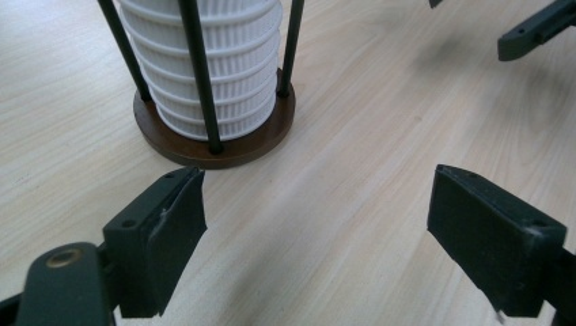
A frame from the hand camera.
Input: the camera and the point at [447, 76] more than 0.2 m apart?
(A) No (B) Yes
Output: B
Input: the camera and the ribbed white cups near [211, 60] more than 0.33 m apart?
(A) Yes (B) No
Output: B
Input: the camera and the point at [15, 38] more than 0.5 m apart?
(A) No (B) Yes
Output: A
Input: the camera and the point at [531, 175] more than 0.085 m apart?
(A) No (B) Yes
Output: B
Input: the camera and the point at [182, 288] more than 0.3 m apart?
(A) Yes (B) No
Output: B
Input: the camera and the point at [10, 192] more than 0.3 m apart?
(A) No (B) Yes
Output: A
